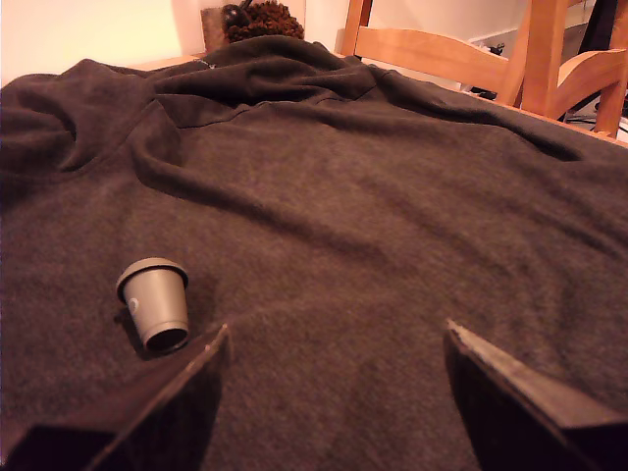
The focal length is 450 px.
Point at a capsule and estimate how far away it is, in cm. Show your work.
Pixel: (156, 303)
Opposite edges: (151, 257), (153, 352)
Size in pixels = √((153 − 151)² + (352 − 257)²) = 95 px
Physical size ≈ 4.8 cm
Distance = focal length × physical size ÷ size in pixels = 450 × 4.8 ÷ 95 = 22.7 cm
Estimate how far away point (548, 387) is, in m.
0.09
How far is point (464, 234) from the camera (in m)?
0.31
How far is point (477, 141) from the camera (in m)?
0.41
